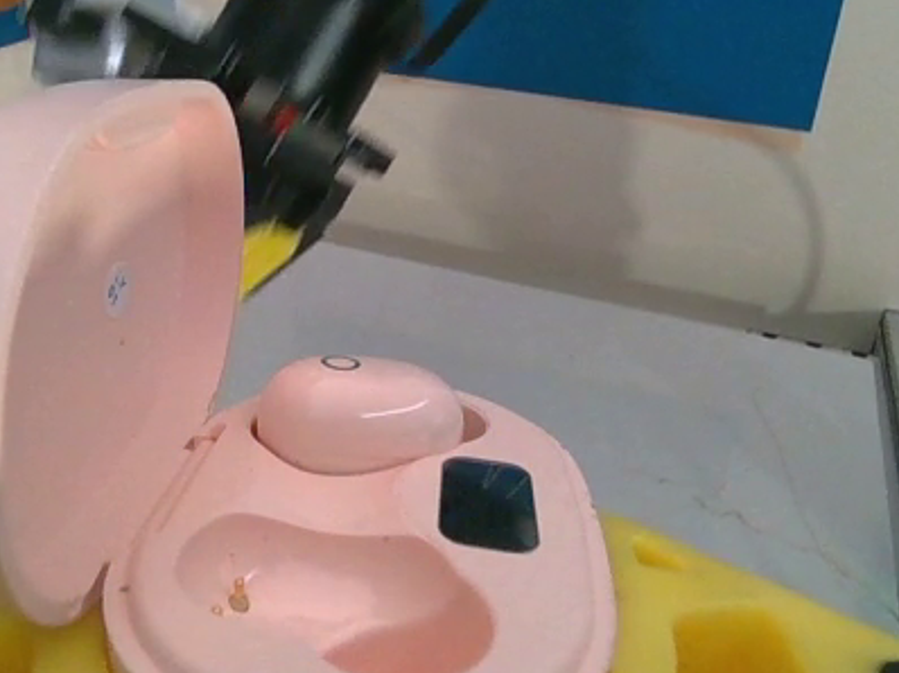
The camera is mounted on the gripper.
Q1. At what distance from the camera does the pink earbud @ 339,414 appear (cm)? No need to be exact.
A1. I'd say 9 centimetres.

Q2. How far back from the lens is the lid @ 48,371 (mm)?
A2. Depth: 69 millimetres.

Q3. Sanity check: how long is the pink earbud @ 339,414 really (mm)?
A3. It's about 21 millimetres long.

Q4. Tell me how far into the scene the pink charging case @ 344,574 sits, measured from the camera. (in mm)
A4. I'd say 76 millimetres.

